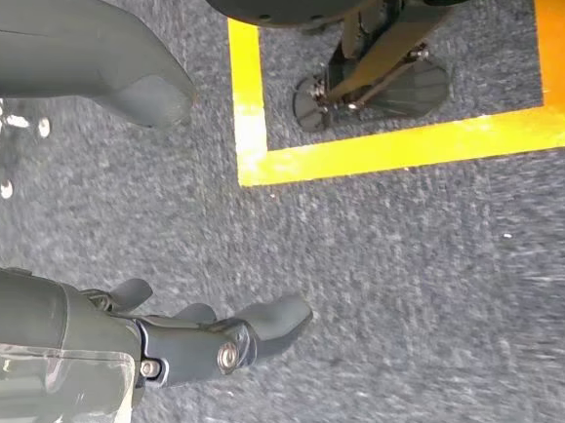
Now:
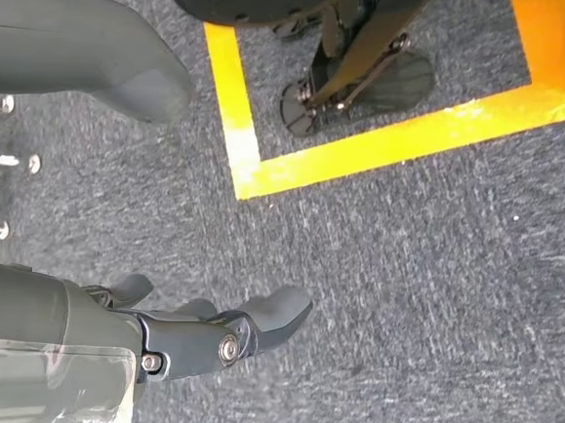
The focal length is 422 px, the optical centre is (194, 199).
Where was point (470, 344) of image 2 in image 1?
[447, 350]
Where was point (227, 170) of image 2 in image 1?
[233, 155]
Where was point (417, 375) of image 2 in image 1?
[391, 374]
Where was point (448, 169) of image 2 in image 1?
[449, 180]
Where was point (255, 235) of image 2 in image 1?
[253, 222]
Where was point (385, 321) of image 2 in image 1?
[369, 319]
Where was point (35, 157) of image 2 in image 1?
[45, 121]
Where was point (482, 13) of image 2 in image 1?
[505, 29]
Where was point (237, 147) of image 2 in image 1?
[245, 134]
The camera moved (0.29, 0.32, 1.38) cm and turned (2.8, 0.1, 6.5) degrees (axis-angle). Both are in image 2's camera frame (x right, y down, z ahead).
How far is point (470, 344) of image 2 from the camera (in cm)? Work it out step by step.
Same point in image 1: (447, 350)
Lens distortion: small
Corrected for the turn = (447, 350) rotated by (-2.8, -0.1, -6.5) degrees = (467, 343)
Parallax in x = 467 − 470 = -3 px, too small to triangulate
Depth ≈ 59.3 cm
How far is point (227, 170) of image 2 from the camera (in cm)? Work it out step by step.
Same point in image 1: (233, 155)
Lens distortion: small
Corrected for the turn = (233, 155) rotated by (-2.8, -0.1, -6.5) degrees = (228, 172)
Parallax in y = 172 − 170 = 2 px, too small to triangulate
Depth ≈ 80.5 cm
